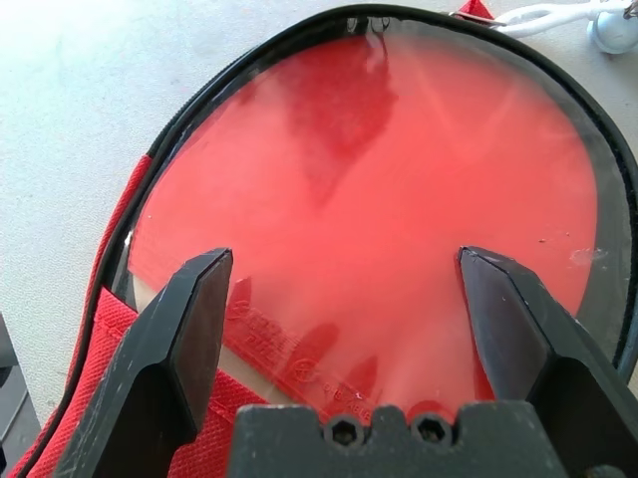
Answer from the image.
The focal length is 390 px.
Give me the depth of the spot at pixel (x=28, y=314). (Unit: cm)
15.1
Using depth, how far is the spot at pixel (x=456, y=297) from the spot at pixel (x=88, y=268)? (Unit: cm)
14.1
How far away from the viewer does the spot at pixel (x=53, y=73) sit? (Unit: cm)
20.3
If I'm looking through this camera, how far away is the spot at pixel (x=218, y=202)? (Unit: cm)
14.5
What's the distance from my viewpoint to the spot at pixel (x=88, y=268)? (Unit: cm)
15.8
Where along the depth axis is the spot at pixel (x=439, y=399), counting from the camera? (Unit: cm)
11.3
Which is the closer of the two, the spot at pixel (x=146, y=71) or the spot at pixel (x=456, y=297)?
spot at pixel (x=456, y=297)
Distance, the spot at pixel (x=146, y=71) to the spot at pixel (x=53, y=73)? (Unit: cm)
5.4
